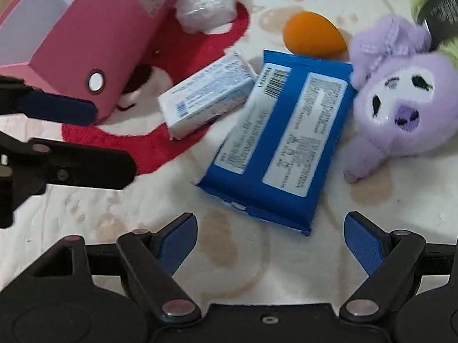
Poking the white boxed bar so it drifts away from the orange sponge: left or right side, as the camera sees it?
right
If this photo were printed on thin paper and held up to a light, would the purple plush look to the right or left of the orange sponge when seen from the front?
right
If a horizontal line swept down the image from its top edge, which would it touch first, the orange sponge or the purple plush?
the orange sponge
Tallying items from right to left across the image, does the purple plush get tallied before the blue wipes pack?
yes
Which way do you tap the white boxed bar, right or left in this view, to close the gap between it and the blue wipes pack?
right
